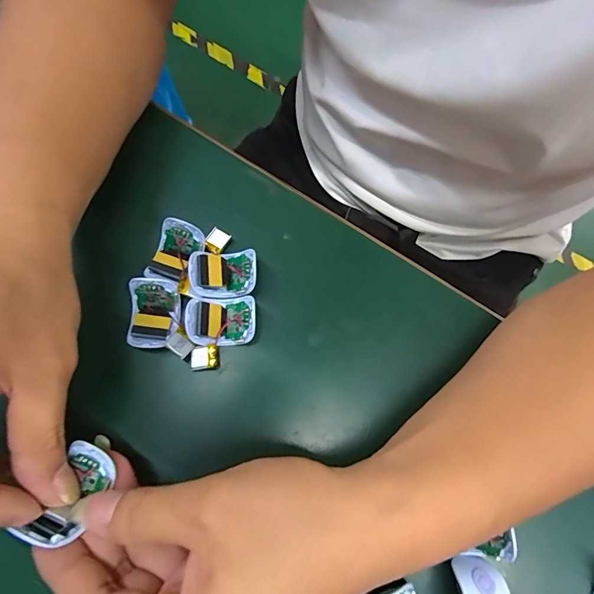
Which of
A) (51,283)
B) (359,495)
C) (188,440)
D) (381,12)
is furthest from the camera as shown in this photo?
(188,440)

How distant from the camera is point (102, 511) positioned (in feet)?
0.557

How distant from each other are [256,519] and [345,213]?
0.305 m

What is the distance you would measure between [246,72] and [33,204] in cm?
122.5

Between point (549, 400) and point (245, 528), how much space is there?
0.145 metres

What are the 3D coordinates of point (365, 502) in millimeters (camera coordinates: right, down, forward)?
(27, 80, 155)

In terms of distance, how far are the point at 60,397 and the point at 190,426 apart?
24.6 cm

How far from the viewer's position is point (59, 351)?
0.581 ft

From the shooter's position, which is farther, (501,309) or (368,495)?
(501,309)

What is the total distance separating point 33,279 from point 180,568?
14.4cm

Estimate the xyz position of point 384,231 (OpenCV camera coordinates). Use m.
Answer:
(0.082, -0.062, 0.377)

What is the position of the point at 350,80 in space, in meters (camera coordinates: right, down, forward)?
(0.040, -0.161, 0.296)

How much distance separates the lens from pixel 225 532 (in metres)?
0.143

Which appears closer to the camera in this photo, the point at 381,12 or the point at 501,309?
the point at 381,12

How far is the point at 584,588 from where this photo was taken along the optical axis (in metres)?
0.225

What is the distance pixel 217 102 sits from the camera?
1.214 metres

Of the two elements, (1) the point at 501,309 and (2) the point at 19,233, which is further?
(1) the point at 501,309

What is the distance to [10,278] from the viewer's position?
16.7cm

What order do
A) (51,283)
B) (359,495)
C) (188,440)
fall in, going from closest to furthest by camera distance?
(359,495)
(51,283)
(188,440)

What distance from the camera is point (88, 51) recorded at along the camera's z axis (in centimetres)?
24.1

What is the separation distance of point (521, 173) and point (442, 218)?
90mm

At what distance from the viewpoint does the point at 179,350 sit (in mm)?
242

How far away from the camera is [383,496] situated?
0.157 metres
